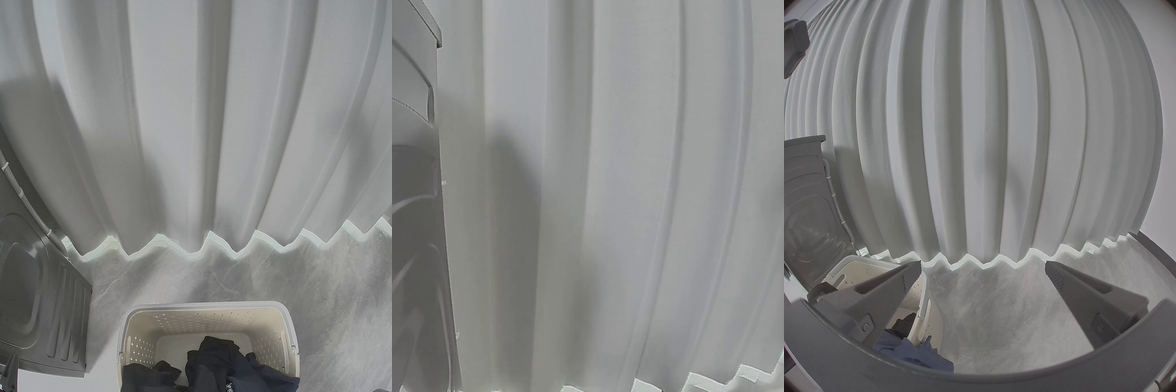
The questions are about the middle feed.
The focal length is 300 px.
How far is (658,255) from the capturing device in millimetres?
628

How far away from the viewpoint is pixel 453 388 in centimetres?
33.5

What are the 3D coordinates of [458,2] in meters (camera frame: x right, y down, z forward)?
(-0.208, -0.359, 0.465)

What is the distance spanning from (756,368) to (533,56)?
3.646ft

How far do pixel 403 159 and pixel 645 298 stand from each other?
57.1 centimetres

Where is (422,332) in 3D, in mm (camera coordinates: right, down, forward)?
(-149, 125, 226)

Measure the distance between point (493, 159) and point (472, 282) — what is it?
257 millimetres

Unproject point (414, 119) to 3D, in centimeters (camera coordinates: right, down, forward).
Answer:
(-15.6, -7.7, 24.6)

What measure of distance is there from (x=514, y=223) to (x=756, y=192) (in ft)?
1.96

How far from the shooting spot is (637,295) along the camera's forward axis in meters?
0.65

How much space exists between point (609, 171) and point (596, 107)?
13.4 centimetres

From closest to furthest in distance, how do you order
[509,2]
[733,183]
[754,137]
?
[509,2], [733,183], [754,137]

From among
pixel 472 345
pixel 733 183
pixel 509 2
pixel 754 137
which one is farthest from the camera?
pixel 754 137

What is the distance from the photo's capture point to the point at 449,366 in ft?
1.05

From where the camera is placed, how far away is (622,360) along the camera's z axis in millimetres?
677

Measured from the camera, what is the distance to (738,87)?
2.016 ft

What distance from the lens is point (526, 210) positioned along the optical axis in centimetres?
54.6

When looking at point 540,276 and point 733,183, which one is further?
point 733,183

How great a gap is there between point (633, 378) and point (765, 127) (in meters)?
0.71

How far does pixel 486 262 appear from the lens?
599 millimetres

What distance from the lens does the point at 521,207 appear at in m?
0.55

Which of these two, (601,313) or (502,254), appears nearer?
(502,254)

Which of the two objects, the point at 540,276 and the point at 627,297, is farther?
the point at 627,297
